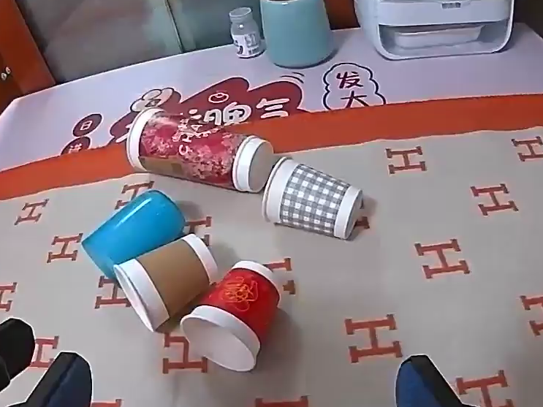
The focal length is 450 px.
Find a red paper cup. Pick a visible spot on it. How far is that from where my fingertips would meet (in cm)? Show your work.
Where the fingertips would meet: at (247, 369), depth ≈ 12.9 cm
Red paper cup: at (229, 323), depth ≈ 34.6 cm
Ahead = object depth − fingertip depth = 34.6 − 12.9 = 21.7 cm
Right of the fingertips ≈ -1.2 cm
Down from the fingertips ≈ 2.4 cm
Distance = √(ahead² + right² + down²) = √(21.7² + (-1.2)² + 2.4²) = 21.9 cm
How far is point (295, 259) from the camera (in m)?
0.449
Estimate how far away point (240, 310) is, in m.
0.357
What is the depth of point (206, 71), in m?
0.742
